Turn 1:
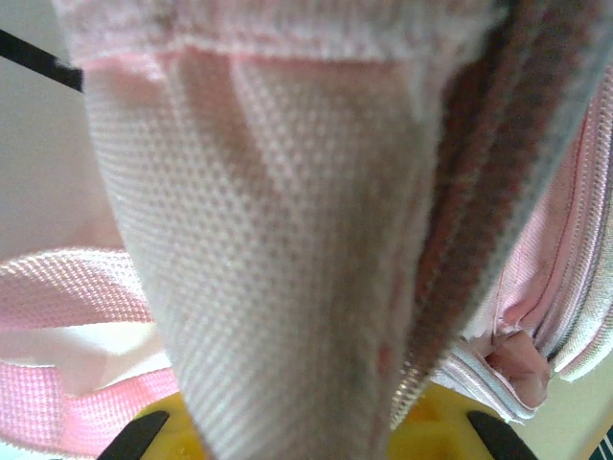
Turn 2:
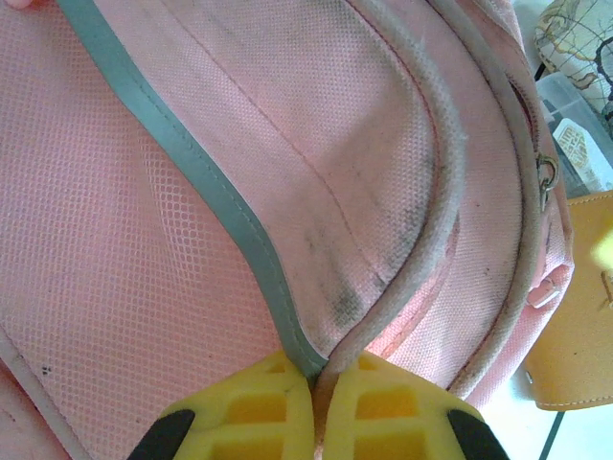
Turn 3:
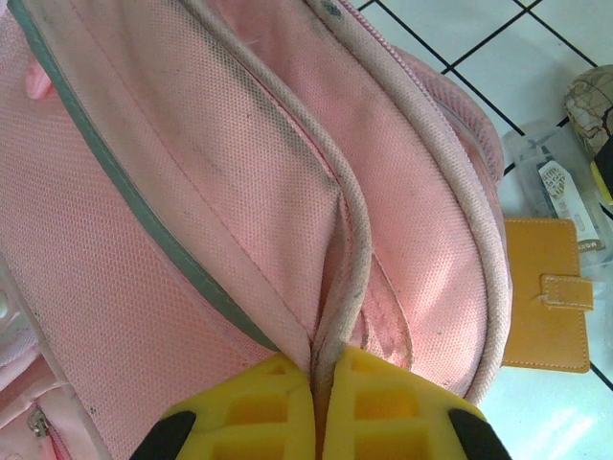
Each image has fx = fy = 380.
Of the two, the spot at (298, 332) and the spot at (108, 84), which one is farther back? The spot at (108, 84)
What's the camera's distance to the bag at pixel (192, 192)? Around 10cm
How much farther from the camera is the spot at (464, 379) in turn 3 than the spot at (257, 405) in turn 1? 5cm
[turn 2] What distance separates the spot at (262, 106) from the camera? Around 10cm
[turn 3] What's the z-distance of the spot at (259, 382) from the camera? Around 7cm
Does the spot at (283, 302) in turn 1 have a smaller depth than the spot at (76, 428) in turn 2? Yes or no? Yes
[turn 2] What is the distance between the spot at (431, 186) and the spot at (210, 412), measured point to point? Around 7cm
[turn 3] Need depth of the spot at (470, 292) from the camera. Around 10cm
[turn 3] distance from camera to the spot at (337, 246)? Around 9cm
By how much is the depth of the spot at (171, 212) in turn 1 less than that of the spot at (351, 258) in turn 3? 2cm
